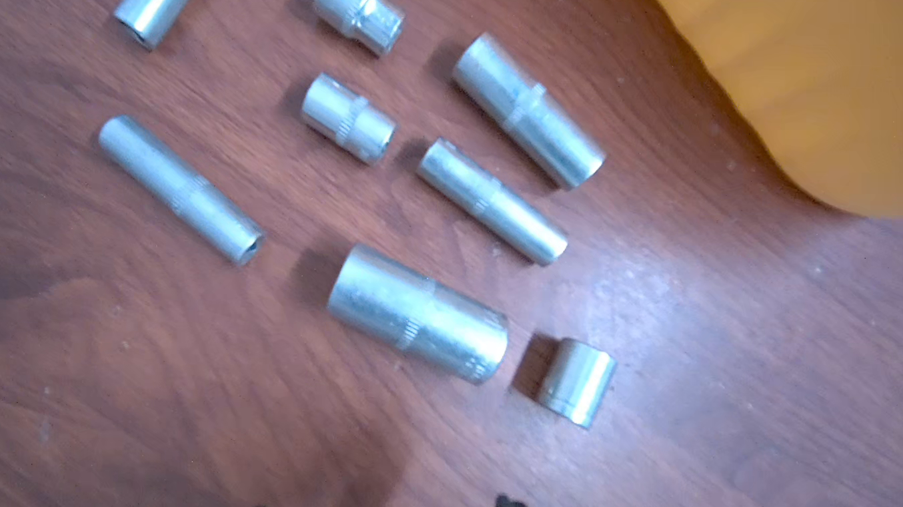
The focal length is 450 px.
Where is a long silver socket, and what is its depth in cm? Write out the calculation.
Location: (198, 204)
Opposite edges: (105, 123), (255, 253)
Span in the image = √((255 − 105)² + (253 − 123)²) = 198 px
True span ≈ 5.0 cm
Distance from the camera = focal length × true span ÷ span in the image = 450 × 5.0 ÷ 198 = 11.4 cm
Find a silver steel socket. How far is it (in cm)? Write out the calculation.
Location: (514, 98)
Opposite edges: (466, 51), (591, 175)
Span in the image = √((591 − 466)² + (175 − 51)²) = 176 px
True span ≈ 4.8 cm
Distance from the camera = focal length × true span ÷ span in the image = 450 × 4.8 ÷ 176 = 12.3 cm
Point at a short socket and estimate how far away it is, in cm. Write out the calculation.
Location: (341, 114)
Opposite edges: (307, 92), (387, 145)
Span in the image = √((387 − 307)² + (145 − 92)²) = 96 px
True span ≈ 2.5 cm
Distance from the camera = focal length × true span ÷ span in the image = 450 × 2.5 ÷ 96 = 11.7 cm
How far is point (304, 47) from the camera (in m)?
0.133
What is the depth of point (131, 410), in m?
0.123
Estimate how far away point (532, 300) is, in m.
0.135
